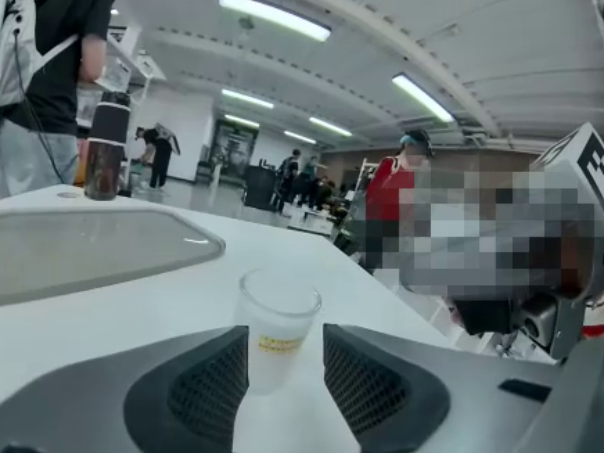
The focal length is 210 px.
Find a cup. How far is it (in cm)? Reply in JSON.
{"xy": [277, 324], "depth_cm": 11.2}
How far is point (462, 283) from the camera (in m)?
0.107
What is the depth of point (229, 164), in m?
4.840
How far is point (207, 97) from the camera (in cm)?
480.8
